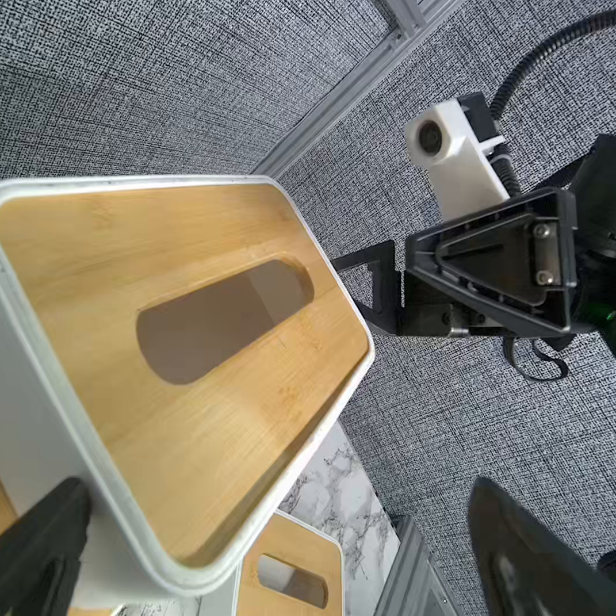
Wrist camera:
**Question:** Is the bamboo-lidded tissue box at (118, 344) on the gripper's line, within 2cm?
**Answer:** no

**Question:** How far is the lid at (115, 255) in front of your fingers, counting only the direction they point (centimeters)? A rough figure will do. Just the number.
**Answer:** 5

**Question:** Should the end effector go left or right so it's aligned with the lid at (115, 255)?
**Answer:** left

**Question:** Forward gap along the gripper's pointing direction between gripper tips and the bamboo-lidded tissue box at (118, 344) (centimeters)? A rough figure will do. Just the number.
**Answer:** 3

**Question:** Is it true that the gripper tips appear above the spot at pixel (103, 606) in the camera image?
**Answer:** yes

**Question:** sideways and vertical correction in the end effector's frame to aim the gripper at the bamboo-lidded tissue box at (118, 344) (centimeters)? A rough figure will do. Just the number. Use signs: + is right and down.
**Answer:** [-4, -2]

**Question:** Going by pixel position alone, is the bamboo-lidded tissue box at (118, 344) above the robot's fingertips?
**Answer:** yes

